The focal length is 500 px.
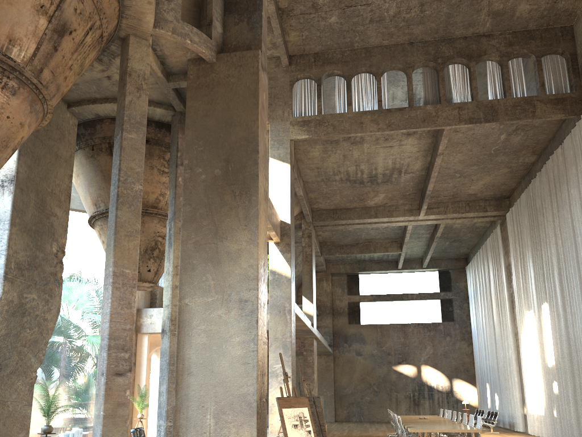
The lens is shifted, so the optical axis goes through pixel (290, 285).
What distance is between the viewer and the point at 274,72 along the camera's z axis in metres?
15.0

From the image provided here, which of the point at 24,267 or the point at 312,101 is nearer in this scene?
the point at 24,267

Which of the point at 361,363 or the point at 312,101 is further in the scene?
the point at 361,363

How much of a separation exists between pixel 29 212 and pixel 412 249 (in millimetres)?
22846

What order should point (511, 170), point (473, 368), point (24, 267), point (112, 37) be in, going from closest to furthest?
point (112, 37) → point (24, 267) → point (511, 170) → point (473, 368)

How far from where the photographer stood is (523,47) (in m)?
14.0

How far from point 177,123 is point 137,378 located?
8.21 m

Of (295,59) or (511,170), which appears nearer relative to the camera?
(295,59)

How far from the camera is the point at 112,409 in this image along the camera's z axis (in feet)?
18.9

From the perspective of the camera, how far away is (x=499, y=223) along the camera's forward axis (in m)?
22.0

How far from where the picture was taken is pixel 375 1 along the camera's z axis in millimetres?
13024

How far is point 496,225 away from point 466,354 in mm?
8902

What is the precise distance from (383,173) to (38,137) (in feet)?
41.9

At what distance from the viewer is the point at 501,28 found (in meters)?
14.0

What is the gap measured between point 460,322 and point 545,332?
1259 cm

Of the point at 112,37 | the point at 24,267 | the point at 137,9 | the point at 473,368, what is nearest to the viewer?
the point at 137,9

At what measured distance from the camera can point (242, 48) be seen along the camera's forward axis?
753cm

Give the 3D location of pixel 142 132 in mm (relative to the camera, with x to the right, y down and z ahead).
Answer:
(-1964, -2023, 6599)

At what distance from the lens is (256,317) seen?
253 inches

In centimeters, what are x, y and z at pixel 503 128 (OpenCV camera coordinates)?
(641, -475, 1505)

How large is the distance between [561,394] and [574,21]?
10.7 m

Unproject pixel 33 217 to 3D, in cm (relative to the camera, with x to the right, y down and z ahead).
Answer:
(-388, -104, 752)

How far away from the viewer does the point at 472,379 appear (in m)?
28.2
